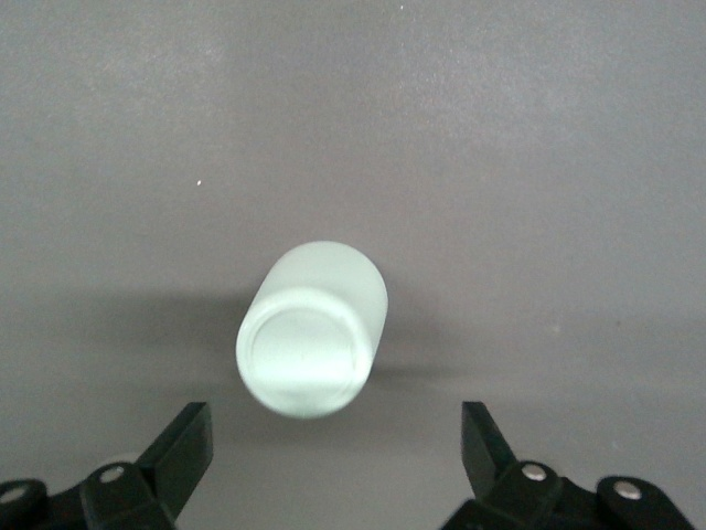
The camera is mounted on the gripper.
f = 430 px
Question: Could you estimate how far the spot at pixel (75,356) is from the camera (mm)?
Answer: 264 mm.

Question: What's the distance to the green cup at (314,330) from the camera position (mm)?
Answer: 159 mm.

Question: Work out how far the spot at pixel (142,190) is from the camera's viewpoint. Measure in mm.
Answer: 247 mm.

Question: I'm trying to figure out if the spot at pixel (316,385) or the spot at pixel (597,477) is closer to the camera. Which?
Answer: The spot at pixel (316,385).

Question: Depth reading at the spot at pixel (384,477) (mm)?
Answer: 274 mm.

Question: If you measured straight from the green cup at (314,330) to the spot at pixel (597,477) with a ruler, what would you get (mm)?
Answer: 233 mm.

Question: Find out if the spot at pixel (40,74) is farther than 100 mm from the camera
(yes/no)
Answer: Yes.

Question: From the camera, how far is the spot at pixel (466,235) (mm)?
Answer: 248 mm.

